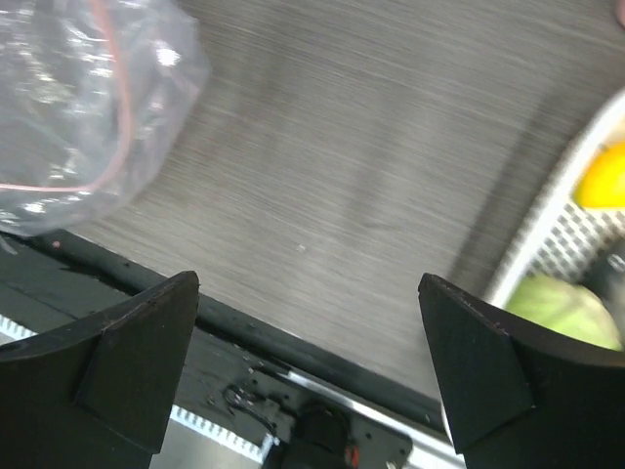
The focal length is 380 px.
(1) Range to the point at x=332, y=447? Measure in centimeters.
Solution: 36.7
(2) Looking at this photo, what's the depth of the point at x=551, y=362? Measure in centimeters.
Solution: 6.6
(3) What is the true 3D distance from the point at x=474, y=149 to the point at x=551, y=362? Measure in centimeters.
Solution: 33.4
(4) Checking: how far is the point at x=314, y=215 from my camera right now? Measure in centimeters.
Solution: 40.0
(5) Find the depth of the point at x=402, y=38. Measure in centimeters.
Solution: 36.0
